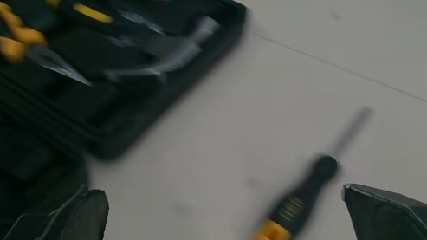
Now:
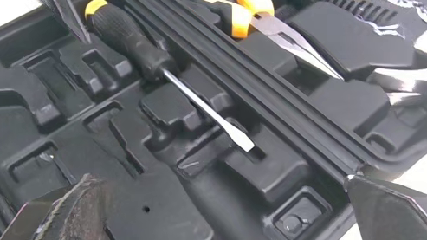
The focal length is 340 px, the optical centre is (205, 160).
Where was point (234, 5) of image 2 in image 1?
[7, 40]
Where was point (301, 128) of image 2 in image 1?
[46, 124]
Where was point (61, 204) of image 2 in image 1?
on the gripper
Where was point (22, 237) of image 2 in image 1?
on the gripper
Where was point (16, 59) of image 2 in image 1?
out of view
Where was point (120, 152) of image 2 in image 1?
out of view
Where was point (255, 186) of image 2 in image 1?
[11, 172]
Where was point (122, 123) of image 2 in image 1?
out of view
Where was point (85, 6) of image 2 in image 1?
out of view
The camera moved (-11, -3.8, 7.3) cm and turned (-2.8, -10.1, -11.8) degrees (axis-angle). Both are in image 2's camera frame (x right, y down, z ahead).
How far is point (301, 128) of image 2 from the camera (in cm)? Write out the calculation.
Match in image 1: (46, 124)
Lens distortion: small
Corrected for the turn = (46, 124) rotated by (2.8, 10.1, 11.8) degrees = (124, 86)
Disparity in x = 124 − 301 = -177 px
Pixels from centre = 124 − 205 = -81 px
Depth = (focal length × move right − pixels from centre × move ahead) / disparity = (340 × (-11) − (-81) × 7.3) / (-177) = (-3740 − (-591.3)) / (-177) = -3148.7 / (-177) = 17.8 cm
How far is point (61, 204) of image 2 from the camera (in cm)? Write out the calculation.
Match in image 1: it moves with the camera, so can't triangulate
Depth by eye ≈ 7.1 cm
